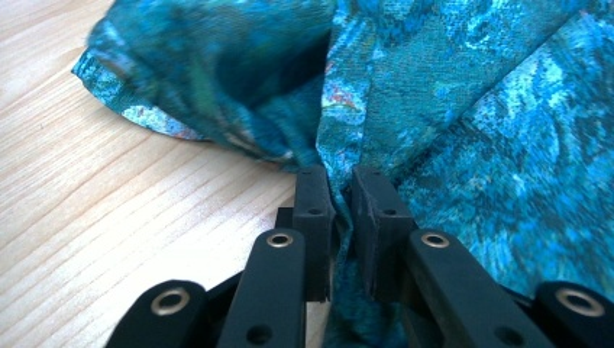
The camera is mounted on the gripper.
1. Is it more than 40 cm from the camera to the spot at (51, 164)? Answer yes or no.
No
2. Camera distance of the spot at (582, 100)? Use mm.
124 mm
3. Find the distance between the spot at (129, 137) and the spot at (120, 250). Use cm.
5.7 cm
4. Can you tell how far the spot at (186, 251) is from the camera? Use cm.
11.7 cm
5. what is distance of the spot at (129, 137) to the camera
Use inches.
5.8 in
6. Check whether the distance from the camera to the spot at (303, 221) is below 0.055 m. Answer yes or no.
No
